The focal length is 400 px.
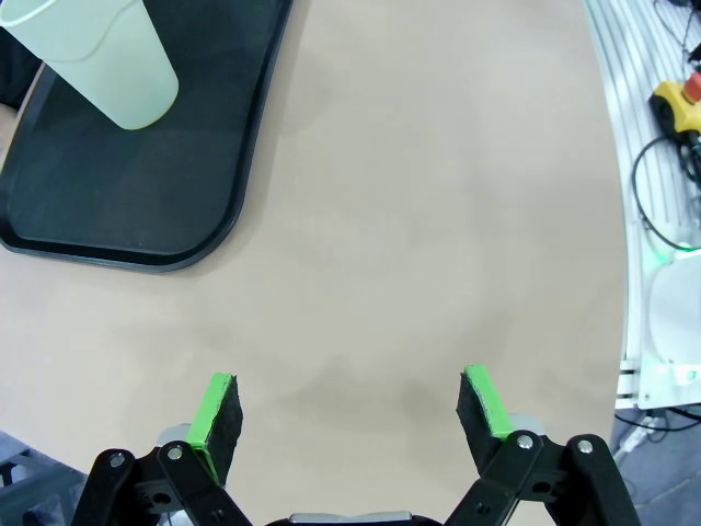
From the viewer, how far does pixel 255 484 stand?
0.24 meters

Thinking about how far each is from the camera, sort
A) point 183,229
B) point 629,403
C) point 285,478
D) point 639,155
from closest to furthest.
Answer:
1. point 285,478
2. point 183,229
3. point 629,403
4. point 639,155

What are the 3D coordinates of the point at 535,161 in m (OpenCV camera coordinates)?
(0.147, -0.086, 0.284)

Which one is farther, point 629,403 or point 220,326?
point 629,403

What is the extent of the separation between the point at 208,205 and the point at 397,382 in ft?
0.59

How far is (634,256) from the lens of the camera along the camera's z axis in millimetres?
413

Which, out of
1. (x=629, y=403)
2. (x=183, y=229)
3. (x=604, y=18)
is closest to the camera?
(x=183, y=229)

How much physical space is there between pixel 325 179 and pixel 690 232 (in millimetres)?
523

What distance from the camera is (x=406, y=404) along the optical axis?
0.829 ft

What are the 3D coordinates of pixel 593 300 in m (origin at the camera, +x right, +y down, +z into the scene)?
(0.187, 0.023, 0.265)

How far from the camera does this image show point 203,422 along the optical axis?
0.10 m

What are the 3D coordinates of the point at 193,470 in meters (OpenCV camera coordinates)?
(-0.038, 0.049, 0.083)

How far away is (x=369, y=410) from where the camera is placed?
0.827ft

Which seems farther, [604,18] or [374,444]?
[604,18]

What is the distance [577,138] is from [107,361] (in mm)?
419

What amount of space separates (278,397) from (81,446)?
0.575ft

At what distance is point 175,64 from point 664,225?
60.7 centimetres

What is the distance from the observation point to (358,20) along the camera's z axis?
0.31 metres

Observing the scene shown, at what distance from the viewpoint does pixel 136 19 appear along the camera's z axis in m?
0.19

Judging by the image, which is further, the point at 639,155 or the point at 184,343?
the point at 639,155

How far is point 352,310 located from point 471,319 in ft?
0.27

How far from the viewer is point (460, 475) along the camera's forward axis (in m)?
0.24

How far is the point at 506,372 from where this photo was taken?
256mm
